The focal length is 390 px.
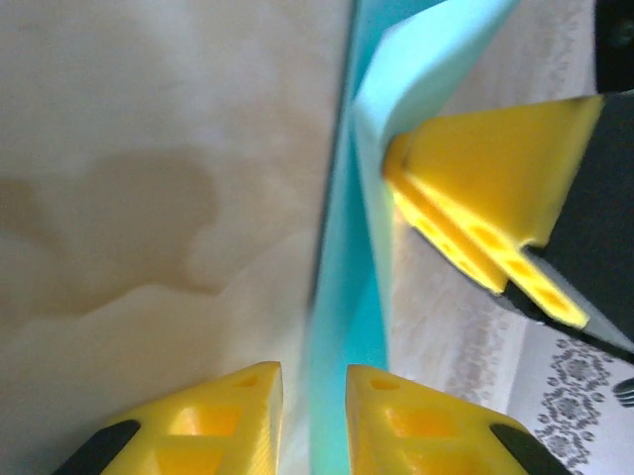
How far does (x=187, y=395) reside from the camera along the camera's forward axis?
2.89 inches

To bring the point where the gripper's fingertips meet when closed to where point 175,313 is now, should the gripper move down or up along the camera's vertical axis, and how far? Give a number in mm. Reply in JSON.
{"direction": "up", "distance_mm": 20}

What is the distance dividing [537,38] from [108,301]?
1.007 ft

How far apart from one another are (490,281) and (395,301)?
0.123 feet

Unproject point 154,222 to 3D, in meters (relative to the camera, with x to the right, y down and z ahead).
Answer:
(-0.027, -0.003, 0.067)

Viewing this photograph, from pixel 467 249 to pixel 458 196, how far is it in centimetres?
4.1

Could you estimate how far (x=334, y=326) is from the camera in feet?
0.40

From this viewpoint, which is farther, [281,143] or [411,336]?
[411,336]

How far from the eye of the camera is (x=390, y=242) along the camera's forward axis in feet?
0.47

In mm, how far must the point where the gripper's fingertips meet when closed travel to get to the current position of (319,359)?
24

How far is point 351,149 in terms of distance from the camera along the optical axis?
108 millimetres

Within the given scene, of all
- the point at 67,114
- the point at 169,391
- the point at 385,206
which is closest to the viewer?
the point at 67,114

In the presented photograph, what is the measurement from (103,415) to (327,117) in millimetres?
80

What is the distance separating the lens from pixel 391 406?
70mm

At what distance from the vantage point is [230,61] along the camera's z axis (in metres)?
0.07

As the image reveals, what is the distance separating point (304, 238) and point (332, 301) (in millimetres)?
26

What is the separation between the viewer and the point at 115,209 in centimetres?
6.1

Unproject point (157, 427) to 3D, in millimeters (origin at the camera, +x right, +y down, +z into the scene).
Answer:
(-25, 30, 62)

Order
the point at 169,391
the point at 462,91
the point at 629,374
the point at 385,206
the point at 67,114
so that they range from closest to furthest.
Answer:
the point at 67,114, the point at 169,391, the point at 385,206, the point at 462,91, the point at 629,374

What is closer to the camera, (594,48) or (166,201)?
(166,201)

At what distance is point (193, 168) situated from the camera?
7.1 centimetres

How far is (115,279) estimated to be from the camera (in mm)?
64

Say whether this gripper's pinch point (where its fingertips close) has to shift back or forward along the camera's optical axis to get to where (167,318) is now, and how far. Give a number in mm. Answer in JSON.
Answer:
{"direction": "back", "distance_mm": 21}

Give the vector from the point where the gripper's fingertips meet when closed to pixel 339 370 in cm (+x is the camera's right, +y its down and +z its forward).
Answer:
(0.9, 0.8, 3.4)

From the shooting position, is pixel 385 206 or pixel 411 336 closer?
pixel 385 206

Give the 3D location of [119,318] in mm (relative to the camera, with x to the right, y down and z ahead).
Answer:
(-32, 13, 65)
